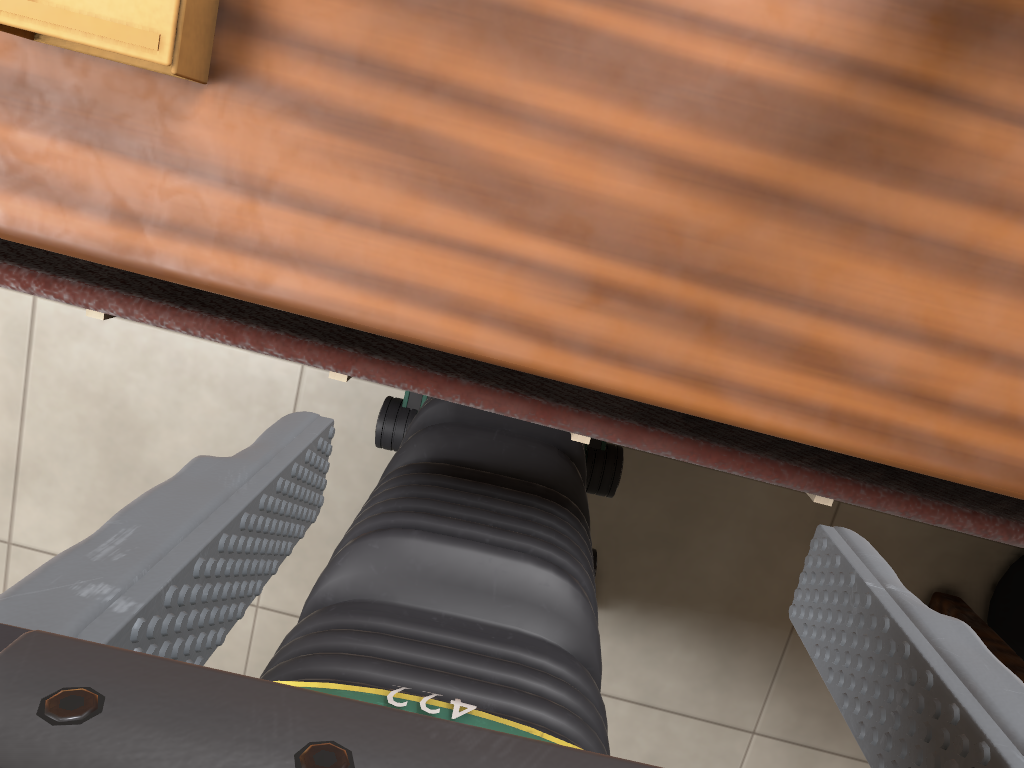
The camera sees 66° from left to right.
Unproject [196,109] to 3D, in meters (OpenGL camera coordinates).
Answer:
(-0.228, 0.198, -0.575)

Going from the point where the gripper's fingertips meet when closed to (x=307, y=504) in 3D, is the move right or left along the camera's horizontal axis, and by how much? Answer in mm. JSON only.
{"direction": "left", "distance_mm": 56}

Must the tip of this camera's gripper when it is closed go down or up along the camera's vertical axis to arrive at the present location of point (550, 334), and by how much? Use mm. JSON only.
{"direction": "up", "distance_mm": 68}

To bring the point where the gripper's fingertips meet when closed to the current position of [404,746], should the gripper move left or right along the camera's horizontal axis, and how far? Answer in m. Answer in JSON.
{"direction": "left", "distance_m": 0.021}

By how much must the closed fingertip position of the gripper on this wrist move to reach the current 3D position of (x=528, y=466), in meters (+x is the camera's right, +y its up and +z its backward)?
(0.008, -0.071, -0.798)

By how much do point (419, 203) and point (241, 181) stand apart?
5.21 inches

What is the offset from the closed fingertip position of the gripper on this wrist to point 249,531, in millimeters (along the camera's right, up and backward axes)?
(-56, 6, 49)

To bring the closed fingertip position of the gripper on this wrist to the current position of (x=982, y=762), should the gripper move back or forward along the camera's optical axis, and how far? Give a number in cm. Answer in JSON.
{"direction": "back", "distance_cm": 7.6}

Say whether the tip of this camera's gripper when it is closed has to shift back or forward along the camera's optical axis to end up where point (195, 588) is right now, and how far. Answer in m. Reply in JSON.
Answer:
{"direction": "back", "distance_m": 0.069}

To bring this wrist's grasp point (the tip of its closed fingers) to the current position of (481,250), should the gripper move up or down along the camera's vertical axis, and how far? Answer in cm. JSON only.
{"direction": "up", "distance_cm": 12.9}

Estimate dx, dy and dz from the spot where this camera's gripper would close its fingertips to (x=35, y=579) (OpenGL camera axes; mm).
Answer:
(-70, 7, 86)

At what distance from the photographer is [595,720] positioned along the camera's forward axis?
0.706 metres

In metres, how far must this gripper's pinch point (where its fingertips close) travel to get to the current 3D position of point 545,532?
0.662

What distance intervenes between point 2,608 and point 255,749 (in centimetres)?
4.6

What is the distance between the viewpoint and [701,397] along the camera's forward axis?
23.70 inches

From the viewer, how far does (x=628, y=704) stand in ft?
5.620

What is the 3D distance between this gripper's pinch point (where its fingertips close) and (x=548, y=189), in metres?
0.427

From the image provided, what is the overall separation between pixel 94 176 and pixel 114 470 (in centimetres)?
123.1

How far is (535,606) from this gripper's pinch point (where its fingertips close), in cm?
61.1

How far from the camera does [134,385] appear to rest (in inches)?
63.41
